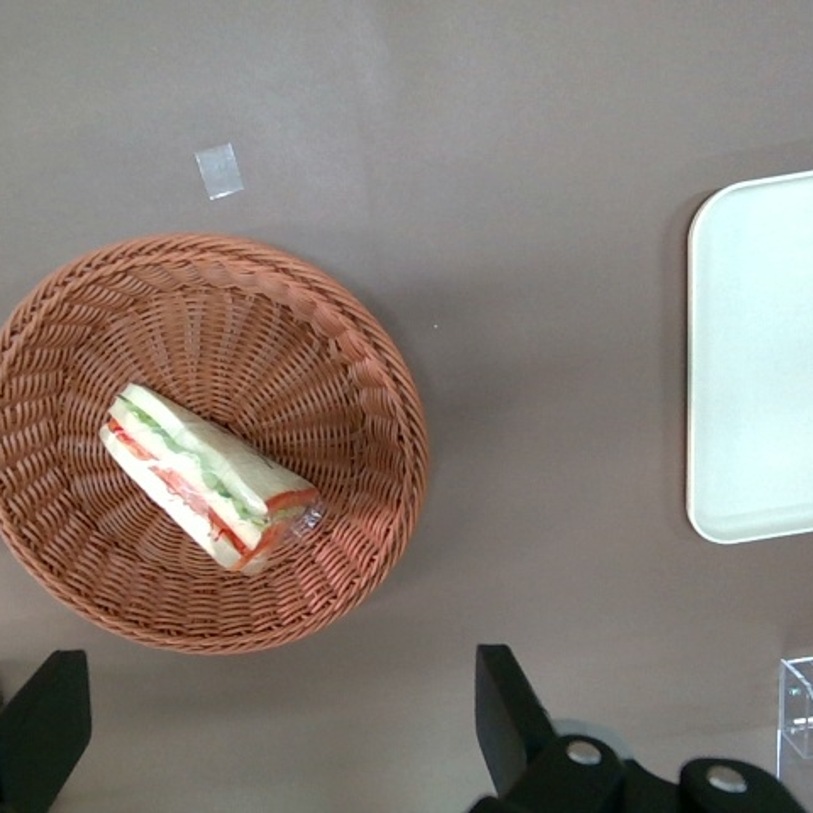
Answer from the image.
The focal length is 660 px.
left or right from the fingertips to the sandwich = Left.
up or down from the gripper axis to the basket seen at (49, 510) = Down.
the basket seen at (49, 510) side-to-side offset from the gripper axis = 183mm to the left.
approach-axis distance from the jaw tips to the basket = 297mm.
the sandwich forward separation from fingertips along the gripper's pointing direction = 224mm.
